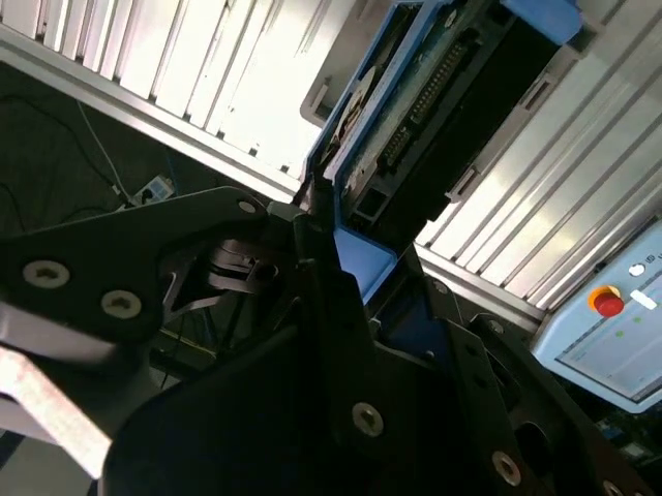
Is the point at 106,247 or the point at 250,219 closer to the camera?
the point at 106,247

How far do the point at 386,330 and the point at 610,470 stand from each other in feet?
0.213

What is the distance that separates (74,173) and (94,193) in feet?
0.287

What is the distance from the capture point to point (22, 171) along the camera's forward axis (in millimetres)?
1363

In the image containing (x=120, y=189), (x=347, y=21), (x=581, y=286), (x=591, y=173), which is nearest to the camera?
(x=347, y=21)

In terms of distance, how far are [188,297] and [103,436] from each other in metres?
0.046

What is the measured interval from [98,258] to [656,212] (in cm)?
58.7

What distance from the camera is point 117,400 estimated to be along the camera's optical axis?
2.45 inches

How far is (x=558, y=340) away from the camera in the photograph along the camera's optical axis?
535 millimetres

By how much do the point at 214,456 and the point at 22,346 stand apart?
0.109 feet

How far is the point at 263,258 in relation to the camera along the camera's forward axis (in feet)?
0.351

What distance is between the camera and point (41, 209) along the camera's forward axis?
1.430 meters

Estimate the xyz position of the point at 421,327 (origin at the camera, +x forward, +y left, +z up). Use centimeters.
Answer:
(11.1, -2.5, -2.2)

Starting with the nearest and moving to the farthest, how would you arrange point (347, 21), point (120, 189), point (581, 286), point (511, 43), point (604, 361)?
point (511, 43)
point (347, 21)
point (581, 286)
point (604, 361)
point (120, 189)

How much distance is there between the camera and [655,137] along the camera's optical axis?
436 millimetres

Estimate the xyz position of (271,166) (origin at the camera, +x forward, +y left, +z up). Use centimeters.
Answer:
(47.1, 6.6, 9.1)

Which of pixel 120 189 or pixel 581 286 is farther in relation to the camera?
pixel 120 189

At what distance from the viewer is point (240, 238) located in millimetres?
102

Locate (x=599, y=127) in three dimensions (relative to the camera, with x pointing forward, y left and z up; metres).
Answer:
(0.434, -0.289, 0.127)

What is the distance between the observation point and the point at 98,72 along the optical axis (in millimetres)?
427

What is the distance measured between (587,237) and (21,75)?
4.975 feet

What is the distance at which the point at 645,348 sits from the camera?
21.14 inches

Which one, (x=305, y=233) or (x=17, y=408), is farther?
(x=305, y=233)
